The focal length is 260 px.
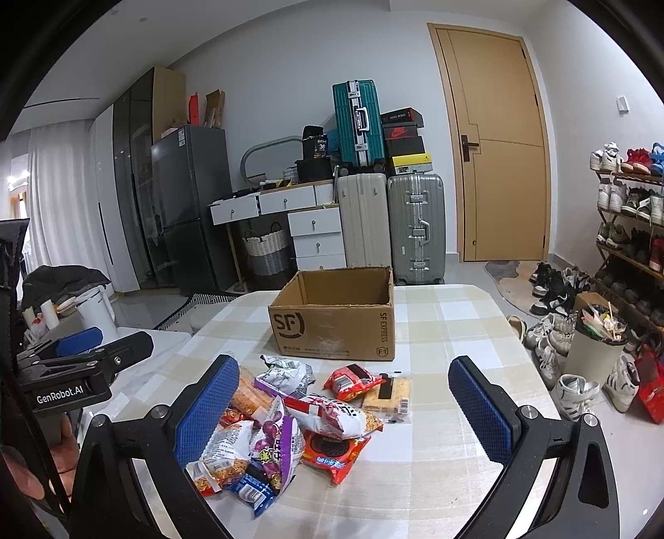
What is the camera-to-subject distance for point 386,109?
1.723m

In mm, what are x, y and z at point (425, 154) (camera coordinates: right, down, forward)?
(570, -932, 1540)

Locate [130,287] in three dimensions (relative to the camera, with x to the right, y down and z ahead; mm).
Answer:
(-2809, -16, 2489)

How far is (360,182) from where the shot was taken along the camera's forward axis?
5.129 ft

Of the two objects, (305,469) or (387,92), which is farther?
(387,92)

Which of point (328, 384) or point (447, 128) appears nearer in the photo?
point (328, 384)

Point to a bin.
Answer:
(597, 344)

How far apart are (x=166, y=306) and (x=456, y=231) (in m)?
2.817

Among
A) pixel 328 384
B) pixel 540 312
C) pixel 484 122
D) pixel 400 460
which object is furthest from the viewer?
pixel 484 122

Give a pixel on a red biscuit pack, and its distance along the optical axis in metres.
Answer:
(333, 450), 0.258 metres

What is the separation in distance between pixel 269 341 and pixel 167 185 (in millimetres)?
2179

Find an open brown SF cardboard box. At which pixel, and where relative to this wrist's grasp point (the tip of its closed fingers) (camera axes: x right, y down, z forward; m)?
(335, 315), offset (-0.013, 0.008, 0.279)

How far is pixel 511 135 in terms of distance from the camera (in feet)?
5.240

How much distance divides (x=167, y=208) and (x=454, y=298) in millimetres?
2456

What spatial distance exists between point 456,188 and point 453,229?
368mm

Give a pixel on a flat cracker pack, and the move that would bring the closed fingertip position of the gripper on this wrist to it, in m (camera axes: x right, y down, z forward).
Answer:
[387, 394], offset (0.063, 0.117, 0.213)

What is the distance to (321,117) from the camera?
5.998 ft

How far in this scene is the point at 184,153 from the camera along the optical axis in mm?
1619

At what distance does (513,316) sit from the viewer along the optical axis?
120.1 centimetres

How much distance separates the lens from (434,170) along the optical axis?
1886 millimetres

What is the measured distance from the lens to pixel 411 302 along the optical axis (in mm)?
609
